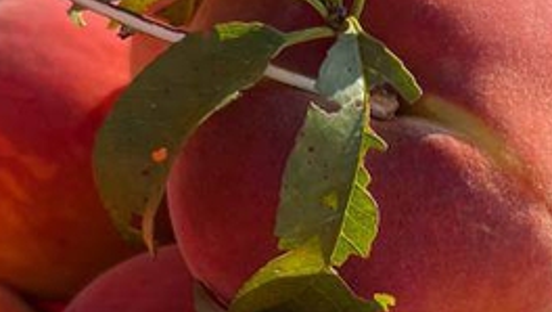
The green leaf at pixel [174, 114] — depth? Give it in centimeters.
37.1
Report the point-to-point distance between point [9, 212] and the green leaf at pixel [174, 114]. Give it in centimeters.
9.9
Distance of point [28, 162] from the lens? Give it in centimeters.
45.5
